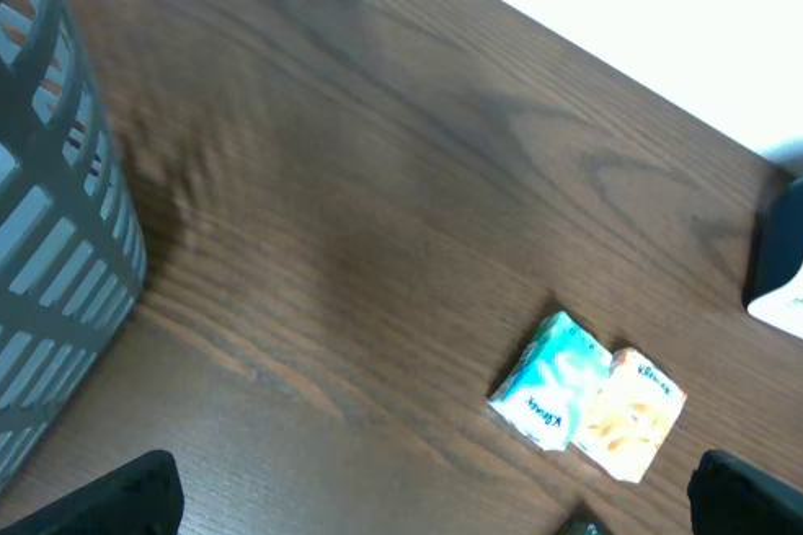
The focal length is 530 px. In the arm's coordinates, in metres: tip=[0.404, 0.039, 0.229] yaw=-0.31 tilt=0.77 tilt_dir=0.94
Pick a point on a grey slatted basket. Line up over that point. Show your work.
Grey slatted basket: pixel (23, 242)
Where the gripper would land: (314, 451)
Offset right in the image ≈ -0.103 m
Offset up in the image ≈ 0.064 m
Image right, in the arm's axes = (cos(yaw), sin(yaw)) = (cos(-0.31), sin(-0.31)) = (0.952, -0.305)
Image up, in the arm's axes = (-sin(yaw), cos(yaw)) = (0.305, 0.952)
Move = offset right × image right + offset up × image up = -0.103 × (0.952, -0.305) + 0.064 × (0.305, 0.952) = (-0.079, 0.092) m
Goal = tip + move = (0.404, 0.039) + (-0.079, 0.092) = (0.325, 0.131) m
Length of the move = √((-0.079)² + 0.092²) = 0.121 m
Lined up before moving (within 0.02 m)? 0.121 ≥ 0.02, so no
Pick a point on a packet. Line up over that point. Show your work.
Packet: pixel (552, 384)
Where the gripper would land: (314, 451)
Offset right in the image ≈ 0.140 m
Offset up in the image ≈ 0.041 m
Image right, in the arm's axes = (cos(yaw), sin(yaw)) = (cos(-0.31), sin(-0.31)) = (0.952, -0.305)
Image up, in the arm's axes = (-sin(yaw), cos(yaw)) = (0.305, 0.952)
Move = offset right × image right + offset up × image up = 0.140 × (0.952, -0.305) + 0.041 × (0.305, 0.952) = (0.146, -0.004) m
Goal = tip + move = (0.404, 0.039) + (0.146, -0.004) = (0.550, 0.035) m
Length of the move = √(0.146² + (-0.004)²) = 0.146 m
Lined up before moving (within 0.02 m)? 0.146 ≥ 0.02, so no
